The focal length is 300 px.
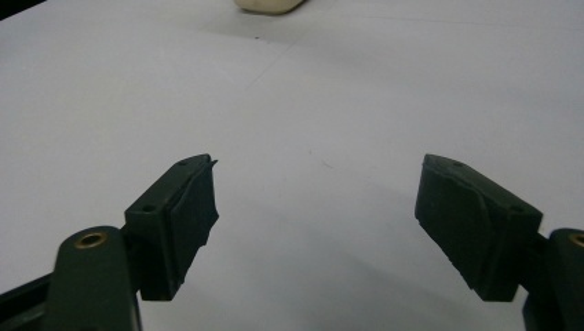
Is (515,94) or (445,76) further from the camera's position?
(445,76)

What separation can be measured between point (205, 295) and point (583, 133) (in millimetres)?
200

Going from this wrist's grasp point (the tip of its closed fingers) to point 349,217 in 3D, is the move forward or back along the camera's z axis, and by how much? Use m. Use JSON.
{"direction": "forward", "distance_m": 0.029}

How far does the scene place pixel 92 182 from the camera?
0.185 m

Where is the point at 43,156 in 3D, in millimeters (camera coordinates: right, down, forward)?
(-176, -6, 211)

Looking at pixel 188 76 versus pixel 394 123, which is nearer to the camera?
pixel 394 123

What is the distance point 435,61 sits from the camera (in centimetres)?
21.2

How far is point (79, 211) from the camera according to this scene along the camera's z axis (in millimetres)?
170

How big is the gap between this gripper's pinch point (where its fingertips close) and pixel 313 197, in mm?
40

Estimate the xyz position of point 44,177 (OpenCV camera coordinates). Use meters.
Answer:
(-0.162, 0.008, 0.195)

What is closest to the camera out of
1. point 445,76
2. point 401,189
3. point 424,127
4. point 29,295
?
point 29,295

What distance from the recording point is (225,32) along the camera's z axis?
0.303 meters

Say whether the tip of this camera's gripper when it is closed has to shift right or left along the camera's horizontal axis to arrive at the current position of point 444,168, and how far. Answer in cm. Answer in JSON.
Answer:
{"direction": "right", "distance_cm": 3.5}

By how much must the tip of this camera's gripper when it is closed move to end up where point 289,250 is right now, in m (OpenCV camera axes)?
(-0.010, 0.032, 0.022)

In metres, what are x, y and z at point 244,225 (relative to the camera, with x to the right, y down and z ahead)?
(-0.023, 0.029, 0.147)

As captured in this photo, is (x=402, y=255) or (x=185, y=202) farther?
(x=402, y=255)

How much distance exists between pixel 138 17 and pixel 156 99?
213mm

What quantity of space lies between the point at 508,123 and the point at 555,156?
1.10 inches

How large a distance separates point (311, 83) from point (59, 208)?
0.585 ft

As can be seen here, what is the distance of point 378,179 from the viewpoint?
15.3 cm

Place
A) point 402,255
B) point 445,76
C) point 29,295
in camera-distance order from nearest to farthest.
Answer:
point 29,295 → point 402,255 → point 445,76

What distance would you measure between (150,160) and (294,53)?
0.144 m

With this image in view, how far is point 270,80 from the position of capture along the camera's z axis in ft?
0.751

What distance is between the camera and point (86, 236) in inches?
2.57

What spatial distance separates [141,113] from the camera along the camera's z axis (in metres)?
0.228

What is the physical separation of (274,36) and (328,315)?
0.794ft

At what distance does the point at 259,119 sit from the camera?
0.200 m
